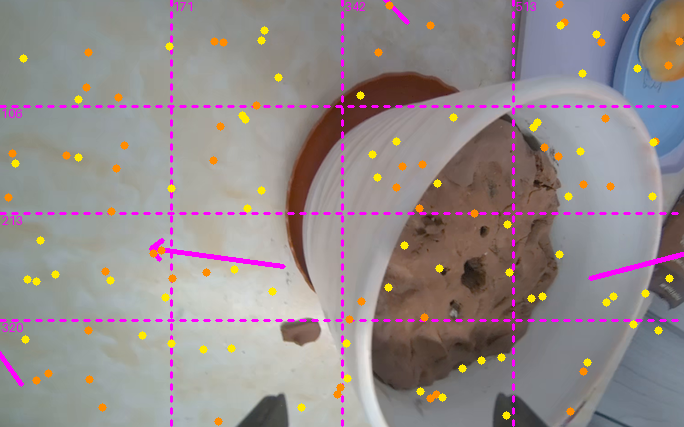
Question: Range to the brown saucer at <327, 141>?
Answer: 245 millimetres

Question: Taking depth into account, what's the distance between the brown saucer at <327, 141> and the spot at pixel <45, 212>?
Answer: 188 millimetres

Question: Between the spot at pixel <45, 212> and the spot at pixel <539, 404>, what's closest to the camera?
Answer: the spot at pixel <539, 404>

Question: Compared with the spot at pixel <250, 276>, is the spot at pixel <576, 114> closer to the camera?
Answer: yes

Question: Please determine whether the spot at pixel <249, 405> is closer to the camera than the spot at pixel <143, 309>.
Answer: no

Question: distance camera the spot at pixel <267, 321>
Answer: 287 millimetres

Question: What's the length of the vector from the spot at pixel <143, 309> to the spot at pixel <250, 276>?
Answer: 79 millimetres

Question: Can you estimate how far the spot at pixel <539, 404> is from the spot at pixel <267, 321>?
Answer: 225 millimetres

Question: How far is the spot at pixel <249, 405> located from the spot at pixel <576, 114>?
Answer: 347 millimetres

